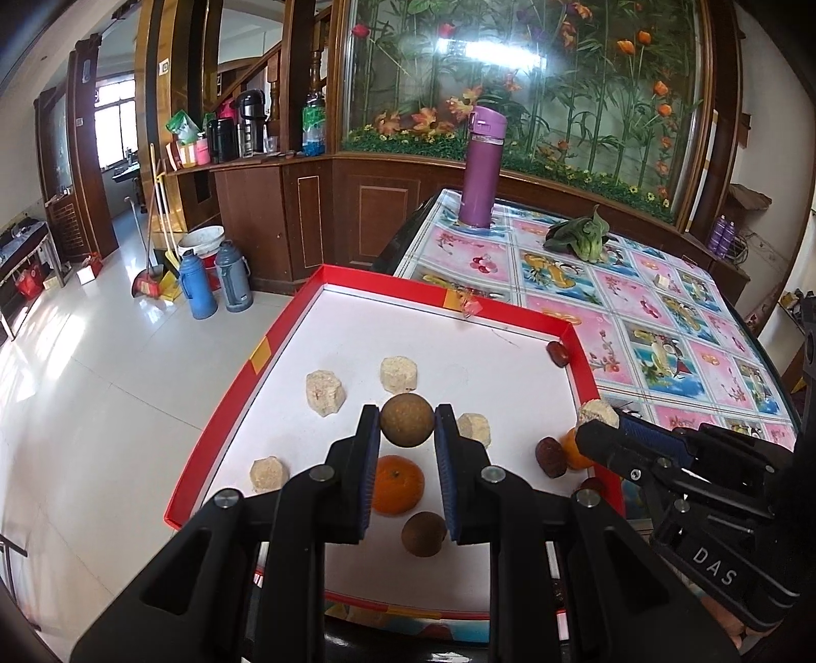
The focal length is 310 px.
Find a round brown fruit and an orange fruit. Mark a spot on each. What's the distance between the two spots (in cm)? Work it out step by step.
Round brown fruit: pixel (406, 415), depth ~ 11.0 cm
Orange fruit: pixel (401, 480), depth ~ 14.7 cm
Difference across the image ~ 4.4 cm
Depth difference = 14.7 - 11.0 = 3.7 cm
Total distance = sqrt(difference across the image**2 + depth difference**2) = sqrt(4.4**2 + 3.7**2) = 5.7 cm
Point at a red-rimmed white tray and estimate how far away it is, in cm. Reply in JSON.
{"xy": [488, 362], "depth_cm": 27.0}
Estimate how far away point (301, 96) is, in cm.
112.8
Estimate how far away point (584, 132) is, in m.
1.040
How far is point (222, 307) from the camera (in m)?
1.500
